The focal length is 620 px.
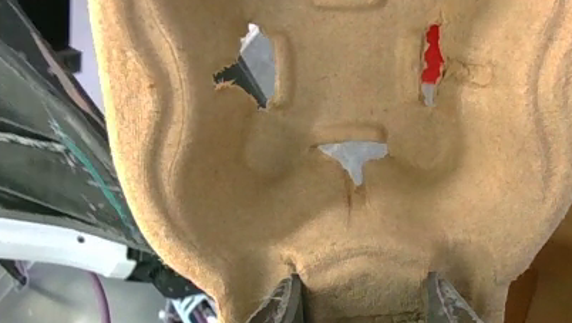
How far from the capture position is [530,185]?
0.14 meters

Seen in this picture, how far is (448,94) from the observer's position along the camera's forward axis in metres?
0.16

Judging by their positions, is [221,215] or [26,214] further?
[26,214]

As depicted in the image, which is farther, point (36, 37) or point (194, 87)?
point (36, 37)

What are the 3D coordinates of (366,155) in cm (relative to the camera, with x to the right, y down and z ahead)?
(2.3, -0.2, 17.1)

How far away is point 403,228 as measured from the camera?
15.0 cm

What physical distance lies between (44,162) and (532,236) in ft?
0.43

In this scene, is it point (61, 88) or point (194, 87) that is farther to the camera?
point (61, 88)

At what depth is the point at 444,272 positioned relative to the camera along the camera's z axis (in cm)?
14.8

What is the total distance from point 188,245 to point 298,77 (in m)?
0.05

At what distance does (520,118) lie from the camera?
0.14m

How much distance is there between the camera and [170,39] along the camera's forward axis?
131 mm

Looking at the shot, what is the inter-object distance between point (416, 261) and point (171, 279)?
404 mm

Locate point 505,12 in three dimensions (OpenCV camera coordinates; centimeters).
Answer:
(5.0, -3.4, 13.7)

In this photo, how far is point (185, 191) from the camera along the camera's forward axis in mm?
140

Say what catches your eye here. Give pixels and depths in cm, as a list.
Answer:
- brown cardboard cup carrier (343,64): 16.5 cm

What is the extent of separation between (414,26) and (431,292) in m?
0.07

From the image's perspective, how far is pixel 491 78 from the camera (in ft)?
0.47
